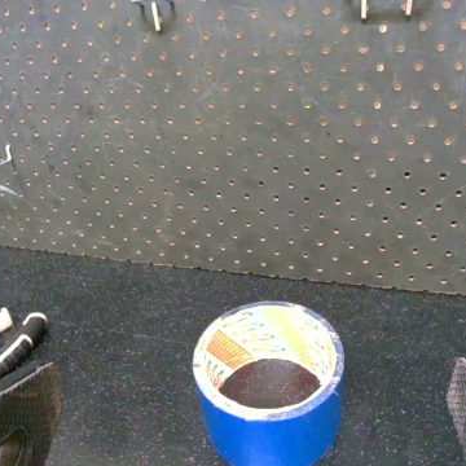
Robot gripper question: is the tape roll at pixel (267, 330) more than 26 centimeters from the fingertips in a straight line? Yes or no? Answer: No.
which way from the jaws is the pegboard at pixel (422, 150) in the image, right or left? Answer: Right.
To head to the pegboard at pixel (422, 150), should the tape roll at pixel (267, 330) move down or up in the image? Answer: Up.
